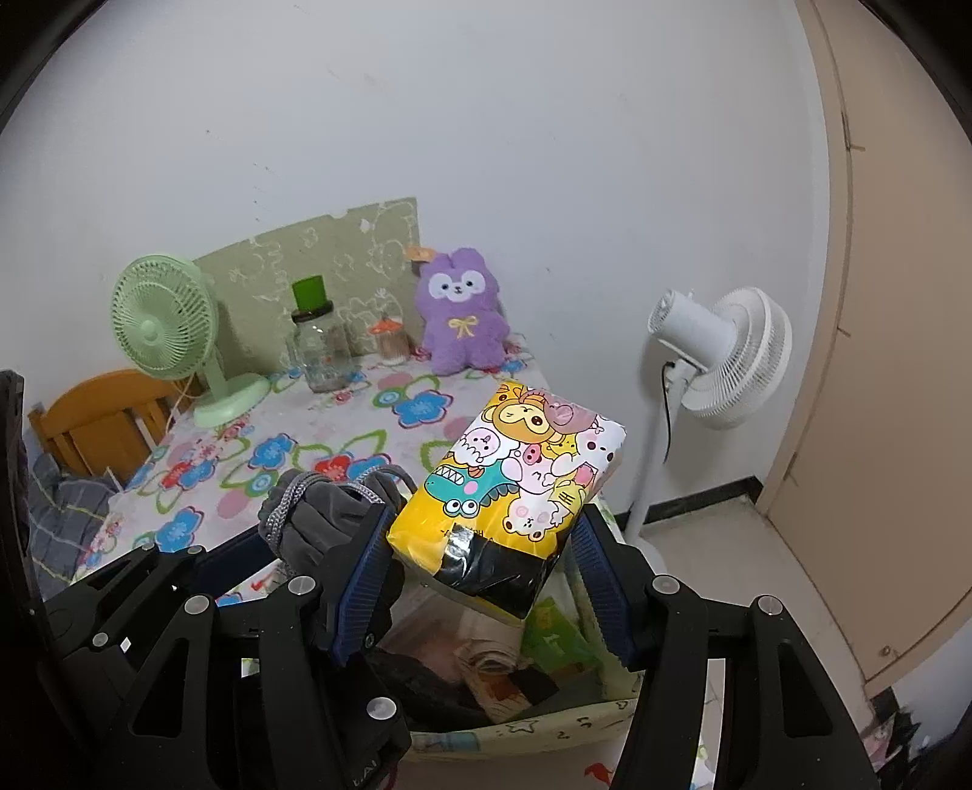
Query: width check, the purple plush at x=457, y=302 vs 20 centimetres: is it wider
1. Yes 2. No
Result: 2. No
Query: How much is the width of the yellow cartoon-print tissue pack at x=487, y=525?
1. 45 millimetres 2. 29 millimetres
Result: 1. 45 millimetres
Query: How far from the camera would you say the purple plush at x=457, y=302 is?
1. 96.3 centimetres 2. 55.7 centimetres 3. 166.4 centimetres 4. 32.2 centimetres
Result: 2. 55.7 centimetres
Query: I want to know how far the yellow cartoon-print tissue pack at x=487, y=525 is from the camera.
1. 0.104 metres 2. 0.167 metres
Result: 1. 0.104 metres
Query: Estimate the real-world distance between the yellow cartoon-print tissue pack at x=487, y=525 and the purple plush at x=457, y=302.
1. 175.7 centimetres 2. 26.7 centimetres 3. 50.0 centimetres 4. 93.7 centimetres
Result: 3. 50.0 centimetres
